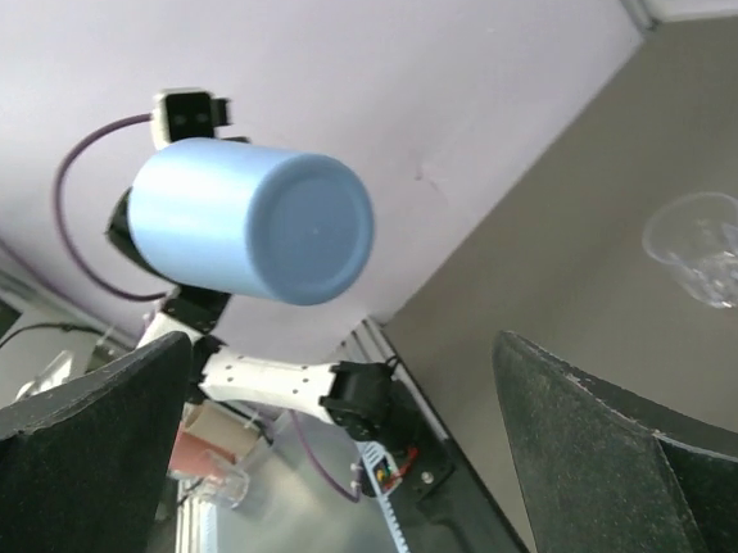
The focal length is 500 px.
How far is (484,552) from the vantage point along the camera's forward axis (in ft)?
1.735

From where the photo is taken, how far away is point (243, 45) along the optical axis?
746 mm

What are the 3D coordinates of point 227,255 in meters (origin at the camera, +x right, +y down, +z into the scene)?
(-0.056, -0.008, 0.198)

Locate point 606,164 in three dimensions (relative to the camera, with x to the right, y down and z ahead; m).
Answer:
(0.348, -0.164, 0.743)

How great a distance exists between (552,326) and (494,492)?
21.4 centimetres

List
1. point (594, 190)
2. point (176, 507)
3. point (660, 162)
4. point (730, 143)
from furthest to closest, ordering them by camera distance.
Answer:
point (176, 507) > point (594, 190) > point (660, 162) > point (730, 143)

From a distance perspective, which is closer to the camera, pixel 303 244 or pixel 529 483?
pixel 529 483

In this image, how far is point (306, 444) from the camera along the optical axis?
0.872 m

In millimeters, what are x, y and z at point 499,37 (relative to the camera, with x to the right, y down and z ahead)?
(220, -403, 846)

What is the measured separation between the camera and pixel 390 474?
2.262ft

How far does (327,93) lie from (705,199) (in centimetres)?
54.4

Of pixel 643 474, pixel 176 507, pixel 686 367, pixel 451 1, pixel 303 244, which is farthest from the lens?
pixel 176 507

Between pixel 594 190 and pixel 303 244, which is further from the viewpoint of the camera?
pixel 594 190

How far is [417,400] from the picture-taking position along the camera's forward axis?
0.739 metres

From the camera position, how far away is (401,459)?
2.231 feet

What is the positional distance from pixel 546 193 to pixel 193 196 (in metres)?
0.698

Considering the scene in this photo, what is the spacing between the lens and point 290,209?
19.2 centimetres

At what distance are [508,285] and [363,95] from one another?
0.385 m

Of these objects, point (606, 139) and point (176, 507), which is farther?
point (176, 507)

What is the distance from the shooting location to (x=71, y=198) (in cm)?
75.1

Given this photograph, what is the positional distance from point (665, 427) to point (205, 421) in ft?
3.132

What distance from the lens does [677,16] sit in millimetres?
839

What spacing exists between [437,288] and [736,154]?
1.475ft
